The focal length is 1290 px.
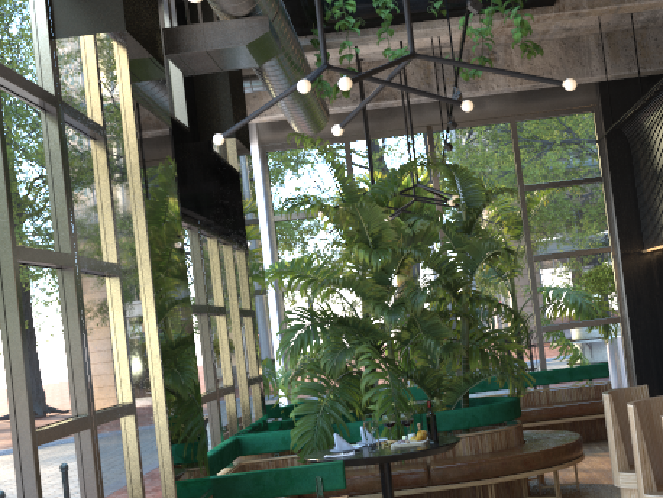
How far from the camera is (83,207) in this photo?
21.8 ft

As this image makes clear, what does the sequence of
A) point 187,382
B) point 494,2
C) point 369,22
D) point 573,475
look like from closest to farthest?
point 187,382
point 494,2
point 369,22
point 573,475

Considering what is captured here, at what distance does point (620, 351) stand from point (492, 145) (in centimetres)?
278

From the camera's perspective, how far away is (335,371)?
34.2 feet

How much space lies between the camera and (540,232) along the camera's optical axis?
48.2ft

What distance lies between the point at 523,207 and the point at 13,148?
370 inches

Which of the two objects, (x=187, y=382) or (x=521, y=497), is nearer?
(x=187, y=382)

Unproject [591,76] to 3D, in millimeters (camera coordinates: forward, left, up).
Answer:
(13863, -2828, 1885)

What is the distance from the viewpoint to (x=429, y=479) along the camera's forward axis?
32.2 feet

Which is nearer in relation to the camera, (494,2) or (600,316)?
(494,2)

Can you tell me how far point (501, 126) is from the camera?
14.8 m

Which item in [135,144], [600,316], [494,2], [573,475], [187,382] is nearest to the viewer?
[135,144]

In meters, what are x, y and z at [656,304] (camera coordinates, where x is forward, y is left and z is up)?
(14.33, -3.67, -0.63)

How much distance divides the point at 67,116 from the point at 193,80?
4094mm

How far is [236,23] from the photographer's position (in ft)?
25.0

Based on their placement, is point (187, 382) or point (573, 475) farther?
point (573, 475)

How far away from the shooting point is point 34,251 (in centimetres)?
593

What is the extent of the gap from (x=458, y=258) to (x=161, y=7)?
329cm

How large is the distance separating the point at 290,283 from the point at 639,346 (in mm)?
4780

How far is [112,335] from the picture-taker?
6612 millimetres

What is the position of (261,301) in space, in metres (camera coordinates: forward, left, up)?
(11.08, 0.60, -0.45)

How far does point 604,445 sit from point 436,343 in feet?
13.8

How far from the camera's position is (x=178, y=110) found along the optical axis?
396 inches
